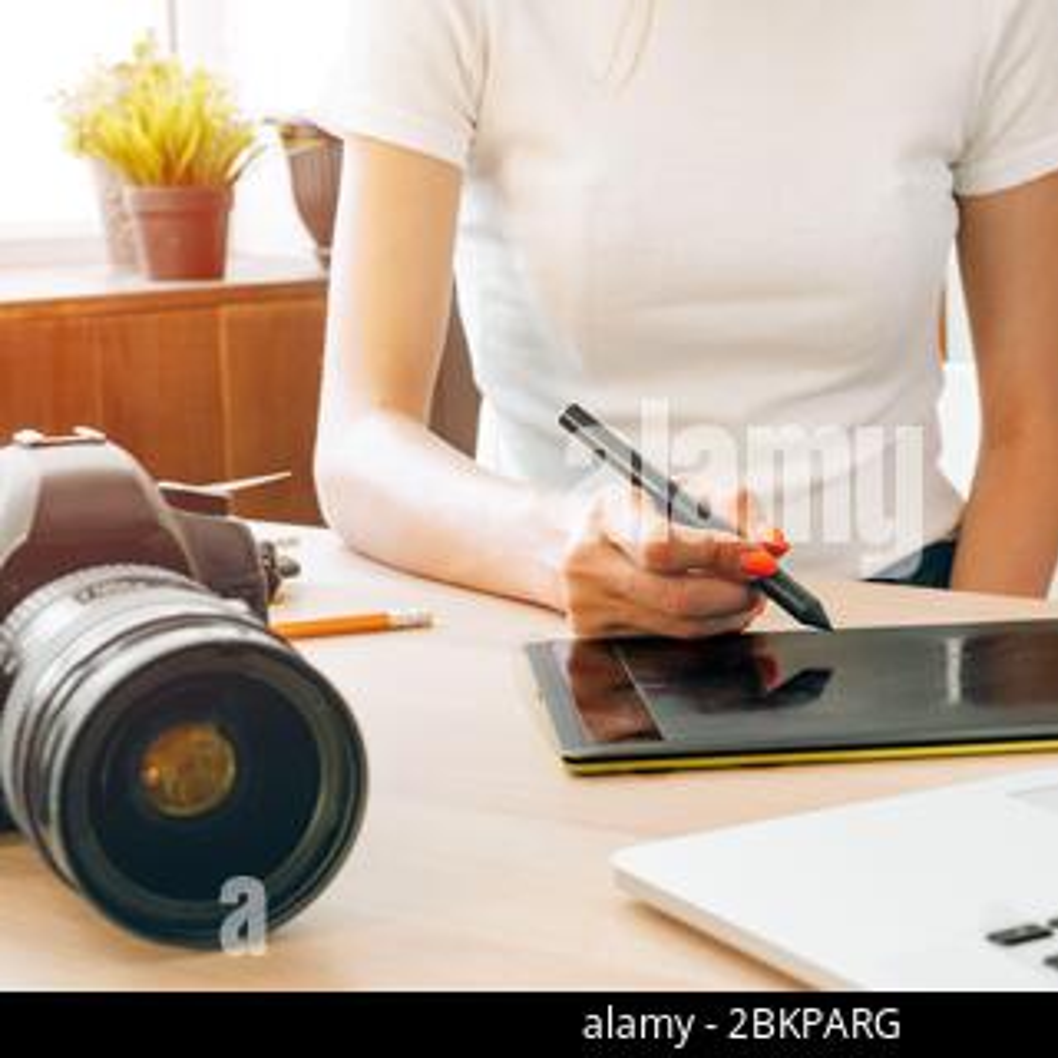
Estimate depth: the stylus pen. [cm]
124.3 cm

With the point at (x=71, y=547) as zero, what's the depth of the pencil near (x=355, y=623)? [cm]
25.1 cm

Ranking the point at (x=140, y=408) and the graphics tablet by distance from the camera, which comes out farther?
the point at (x=140, y=408)

